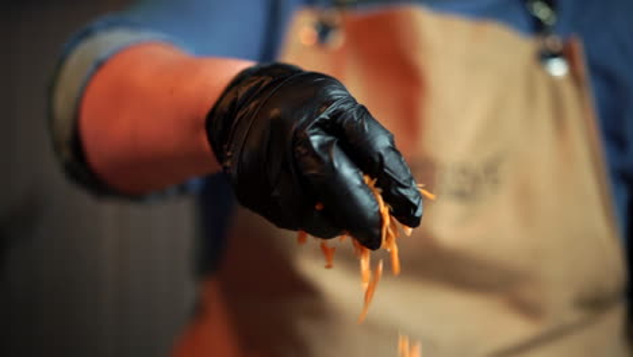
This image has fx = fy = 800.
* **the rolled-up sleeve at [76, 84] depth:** 72 centimetres
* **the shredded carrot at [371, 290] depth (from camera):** 53 centimetres
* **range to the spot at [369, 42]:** 82 centimetres
